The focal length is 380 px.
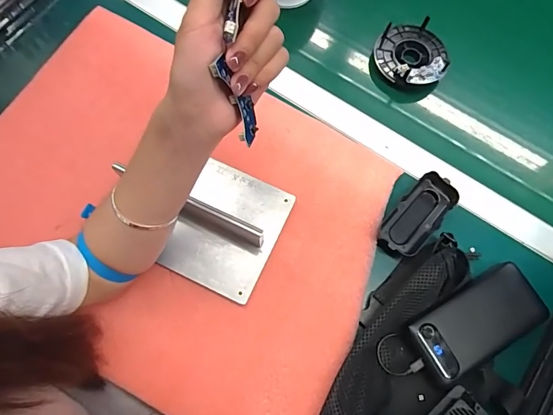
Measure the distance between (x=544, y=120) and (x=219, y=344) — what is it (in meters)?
0.960

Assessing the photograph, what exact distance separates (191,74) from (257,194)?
226 millimetres

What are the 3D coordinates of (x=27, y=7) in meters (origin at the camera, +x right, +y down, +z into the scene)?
(-0.346, -0.279, 0.526)

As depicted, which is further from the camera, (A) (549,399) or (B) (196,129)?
(A) (549,399)

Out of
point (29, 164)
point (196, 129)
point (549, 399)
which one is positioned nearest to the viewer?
point (196, 129)

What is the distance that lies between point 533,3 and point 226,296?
2.657 feet

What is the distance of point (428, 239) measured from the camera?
454 mm

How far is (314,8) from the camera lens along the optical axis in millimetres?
584

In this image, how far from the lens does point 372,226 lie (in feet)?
1.494

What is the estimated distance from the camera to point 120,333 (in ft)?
1.335

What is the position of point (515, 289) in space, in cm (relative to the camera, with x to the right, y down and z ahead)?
(27.0, 9.2, 42.7)

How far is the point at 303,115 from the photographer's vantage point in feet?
1.645

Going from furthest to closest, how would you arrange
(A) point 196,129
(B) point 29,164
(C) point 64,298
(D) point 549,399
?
(B) point 29,164, (D) point 549,399, (C) point 64,298, (A) point 196,129

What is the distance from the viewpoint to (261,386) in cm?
40.4

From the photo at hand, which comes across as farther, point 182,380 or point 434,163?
point 434,163

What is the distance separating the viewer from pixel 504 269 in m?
0.437

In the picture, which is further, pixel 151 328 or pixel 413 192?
pixel 413 192

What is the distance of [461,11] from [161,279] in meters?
0.820

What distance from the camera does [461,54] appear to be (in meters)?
0.900

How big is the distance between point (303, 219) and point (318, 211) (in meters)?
0.022

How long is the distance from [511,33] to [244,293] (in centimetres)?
81.8

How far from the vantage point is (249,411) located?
15.64 inches

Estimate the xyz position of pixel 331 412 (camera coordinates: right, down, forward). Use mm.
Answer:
(55, 203, 374)
